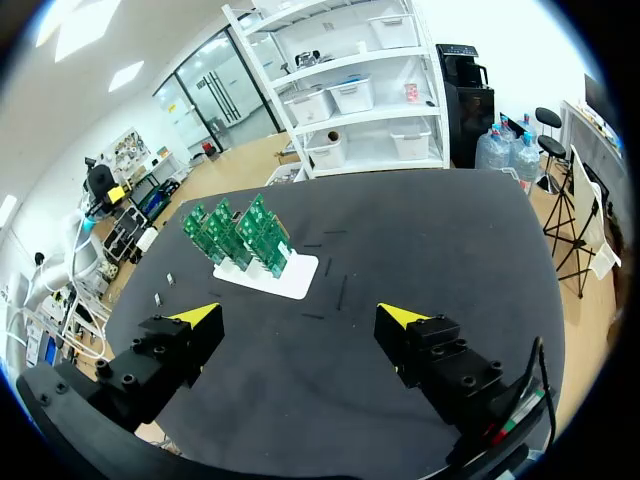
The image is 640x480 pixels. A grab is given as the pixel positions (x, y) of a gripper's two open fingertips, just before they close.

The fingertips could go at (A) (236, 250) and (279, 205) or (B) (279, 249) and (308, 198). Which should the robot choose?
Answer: A

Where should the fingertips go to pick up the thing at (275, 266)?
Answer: [[240, 249], [272, 206]]

